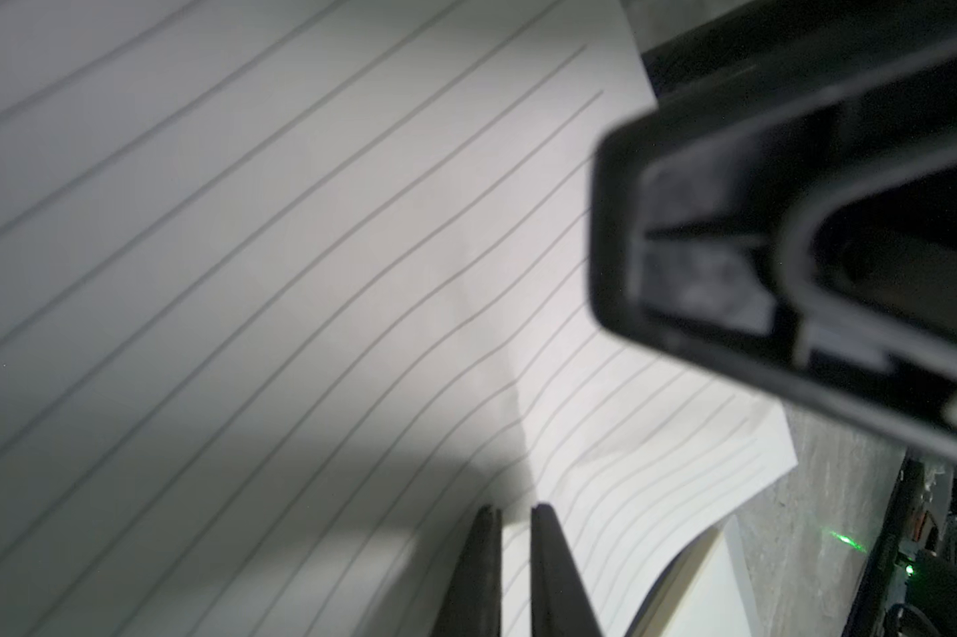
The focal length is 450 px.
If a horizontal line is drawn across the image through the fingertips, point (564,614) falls below it.
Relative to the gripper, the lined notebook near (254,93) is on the left.
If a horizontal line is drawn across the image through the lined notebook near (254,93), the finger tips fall below it.
